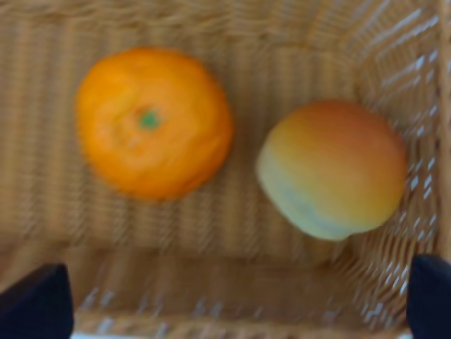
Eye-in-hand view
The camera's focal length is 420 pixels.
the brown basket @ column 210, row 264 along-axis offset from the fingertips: 9 cm
